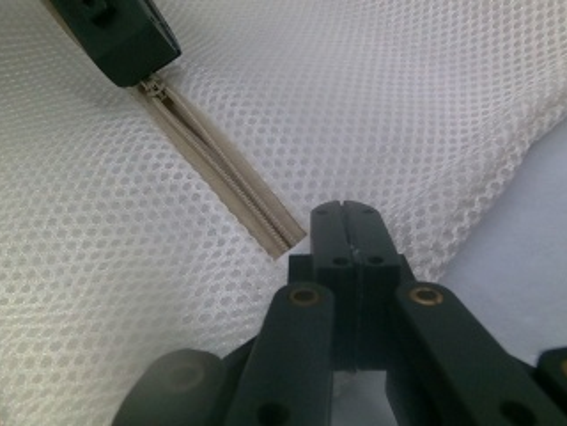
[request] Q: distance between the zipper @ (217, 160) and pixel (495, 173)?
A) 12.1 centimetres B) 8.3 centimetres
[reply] B
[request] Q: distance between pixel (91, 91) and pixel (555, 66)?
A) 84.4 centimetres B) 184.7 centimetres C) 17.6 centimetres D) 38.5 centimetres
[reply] C
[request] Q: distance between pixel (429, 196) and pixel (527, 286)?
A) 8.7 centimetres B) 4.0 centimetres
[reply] B
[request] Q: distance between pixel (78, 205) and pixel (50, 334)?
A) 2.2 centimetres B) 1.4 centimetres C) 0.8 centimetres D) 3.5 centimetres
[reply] D
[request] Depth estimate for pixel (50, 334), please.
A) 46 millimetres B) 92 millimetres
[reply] B
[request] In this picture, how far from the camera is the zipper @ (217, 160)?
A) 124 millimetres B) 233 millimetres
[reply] A
